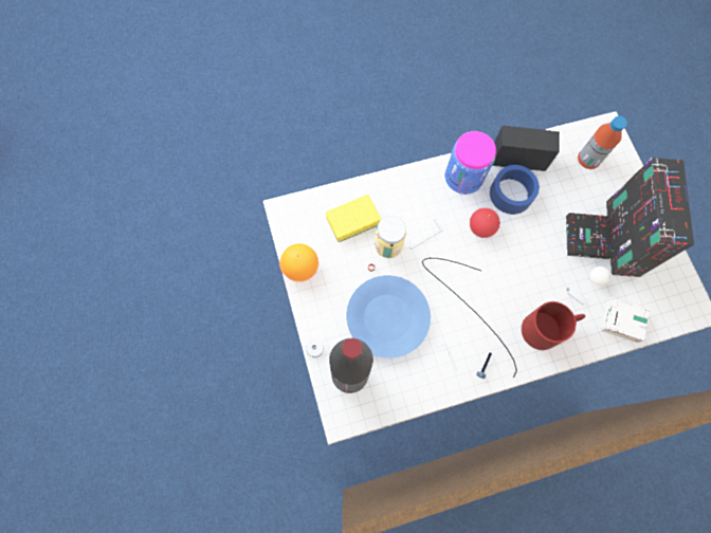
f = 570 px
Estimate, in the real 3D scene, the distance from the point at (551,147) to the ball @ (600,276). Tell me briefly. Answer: approx 293 millimetres
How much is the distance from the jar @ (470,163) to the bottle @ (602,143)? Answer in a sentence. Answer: It's about 301 millimetres.
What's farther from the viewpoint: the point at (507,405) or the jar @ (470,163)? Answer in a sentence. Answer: The point at (507,405) lies farther out.
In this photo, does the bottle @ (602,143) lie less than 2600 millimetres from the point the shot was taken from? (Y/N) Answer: Y
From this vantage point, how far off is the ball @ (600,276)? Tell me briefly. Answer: Maybe 1183 millimetres.
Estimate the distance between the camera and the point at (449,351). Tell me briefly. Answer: Looks like 1161 millimetres.
